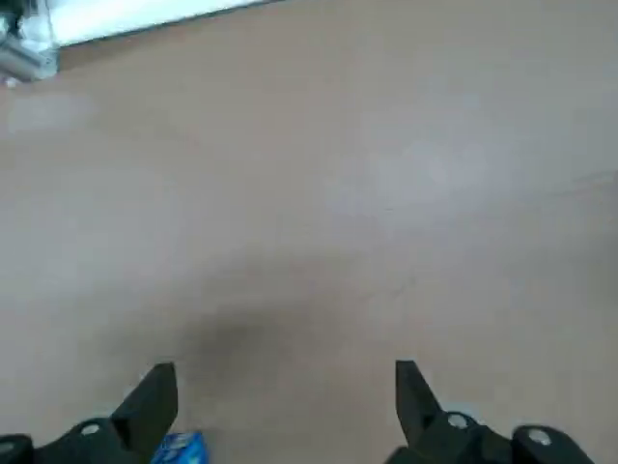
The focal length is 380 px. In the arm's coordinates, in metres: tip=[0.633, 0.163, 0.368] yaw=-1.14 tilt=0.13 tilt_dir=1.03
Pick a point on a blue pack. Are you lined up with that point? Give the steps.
Blue pack: at (181, 449)
Where the gripper would land: (324, 271)
Gap right in the picture: about -0.190 m
Gap up in the picture: about -0.232 m
Picture right, in the arm's axes = (cos(yaw), sin(yaw)) = (cos(-1.14), sin(-1.14)) = (0.418, -0.909)
Picture up, in the arm's axes = (-sin(yaw), cos(yaw)) = (0.909, 0.418)
Move = gap right * picture right + gap up * picture up = -0.190 * (0.418, -0.909) + (-0.232) * (0.909, 0.418) = (-0.290, 0.076) m
New position = tip + move = (0.633, 0.163) + (-0.290, 0.076) = (0.343, 0.239) m
Distance to move = sqrt((-0.290)^2 + 0.076^2) = 0.300 m
Lined up (within 0.02 m)? 0.300 >= 0.02, so no
